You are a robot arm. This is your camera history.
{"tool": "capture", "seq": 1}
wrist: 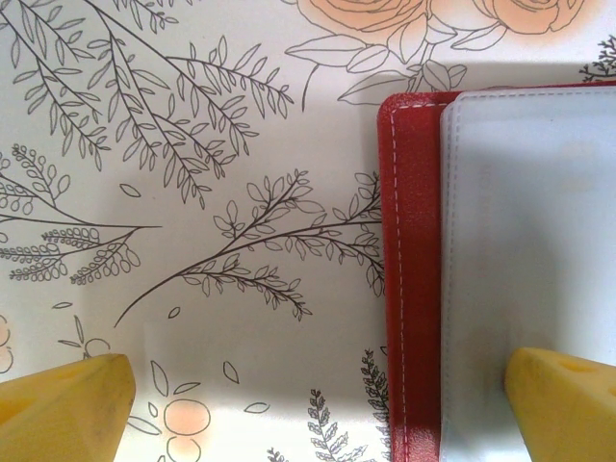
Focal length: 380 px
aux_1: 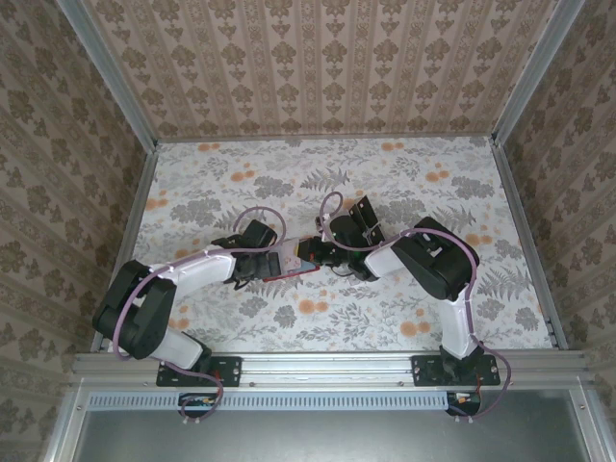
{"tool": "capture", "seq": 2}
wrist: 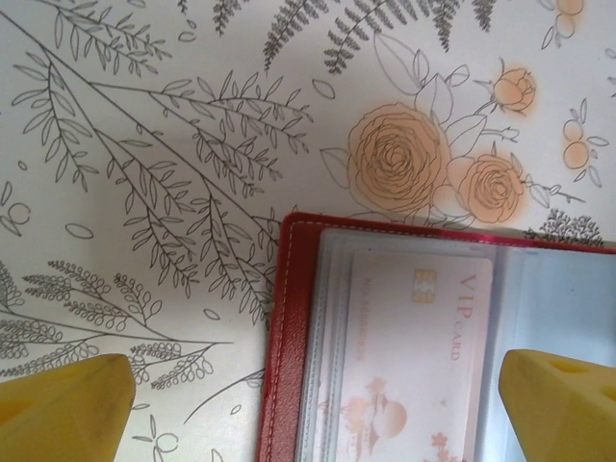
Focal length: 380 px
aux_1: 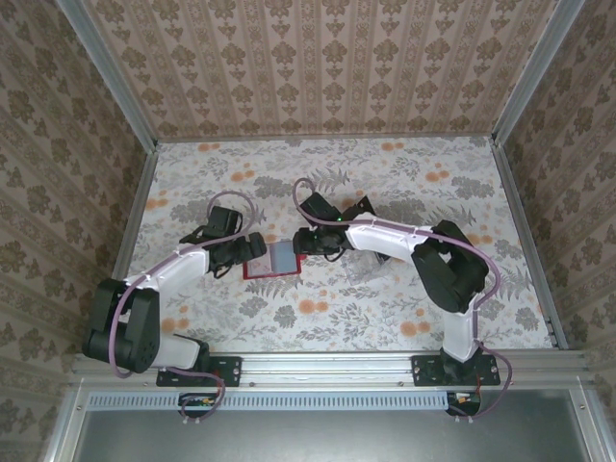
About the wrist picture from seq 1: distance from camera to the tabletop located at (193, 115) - 94mm
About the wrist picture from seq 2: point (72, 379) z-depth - 76mm
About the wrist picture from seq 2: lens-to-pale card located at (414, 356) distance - 140mm
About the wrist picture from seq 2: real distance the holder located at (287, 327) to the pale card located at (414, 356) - 50mm
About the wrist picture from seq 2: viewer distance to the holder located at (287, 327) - 128mm
